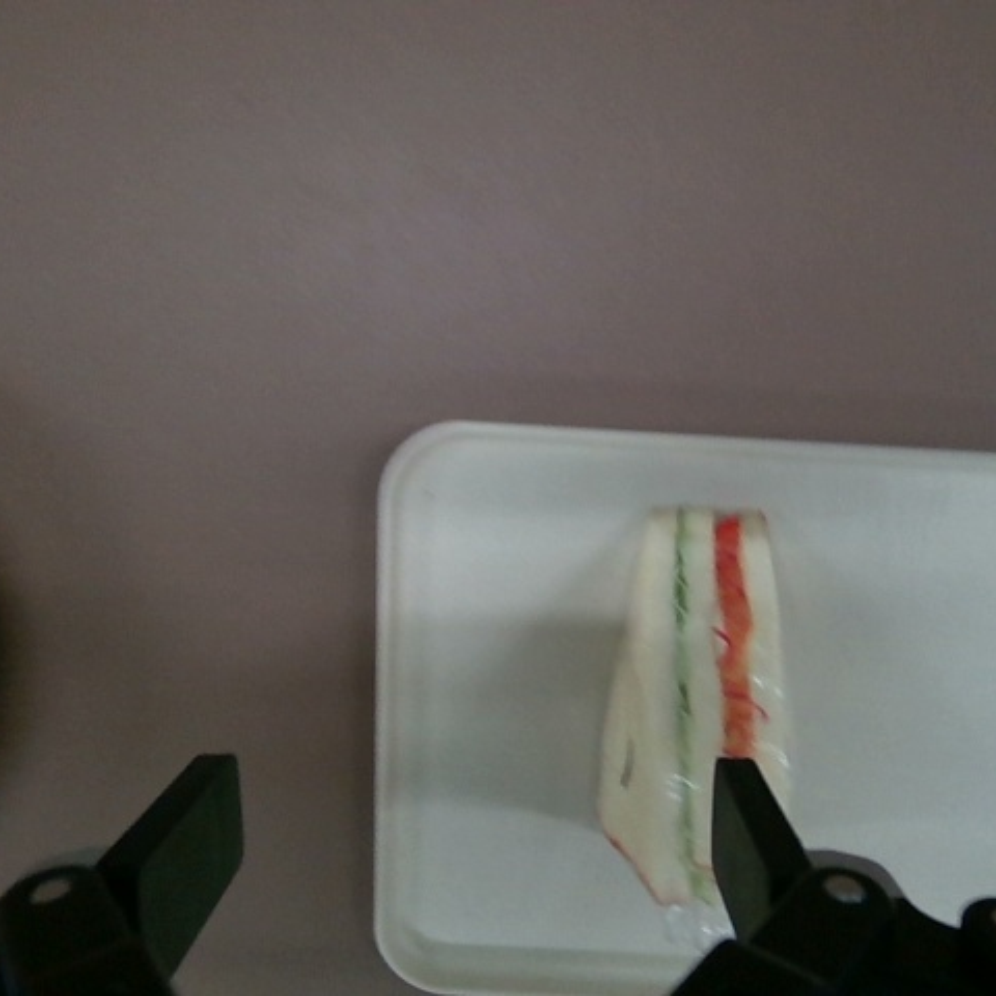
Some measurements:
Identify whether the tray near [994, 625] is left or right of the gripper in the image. Right.
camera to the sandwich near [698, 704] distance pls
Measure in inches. Depth: 11.6 inches.
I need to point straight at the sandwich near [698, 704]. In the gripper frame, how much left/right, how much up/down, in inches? The alignment correction needed for the sandwich near [698, 704] in gripper coordinates is 2.7 inches to the right and 1.6 inches down.
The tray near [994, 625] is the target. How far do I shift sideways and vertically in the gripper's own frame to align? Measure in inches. The in-plane displacement from the gripper axis to the tray near [994, 625] amounts to 8.2 inches to the right and 1.1 inches down.
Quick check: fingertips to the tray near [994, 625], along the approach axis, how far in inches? Looks like 7.0 inches.
